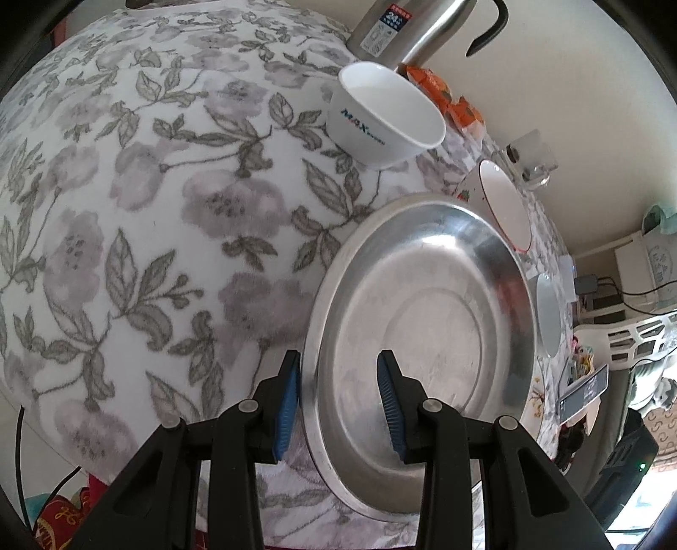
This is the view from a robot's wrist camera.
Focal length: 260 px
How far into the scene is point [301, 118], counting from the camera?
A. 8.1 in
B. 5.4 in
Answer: A.
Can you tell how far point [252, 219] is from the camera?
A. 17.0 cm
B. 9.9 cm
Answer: A.
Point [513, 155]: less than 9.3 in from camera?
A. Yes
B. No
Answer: B.
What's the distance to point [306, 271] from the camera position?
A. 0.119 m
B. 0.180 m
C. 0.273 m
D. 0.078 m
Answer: B.
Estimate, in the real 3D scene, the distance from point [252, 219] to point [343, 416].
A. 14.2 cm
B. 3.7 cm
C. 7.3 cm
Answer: A.
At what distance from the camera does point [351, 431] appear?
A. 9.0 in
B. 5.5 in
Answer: B.
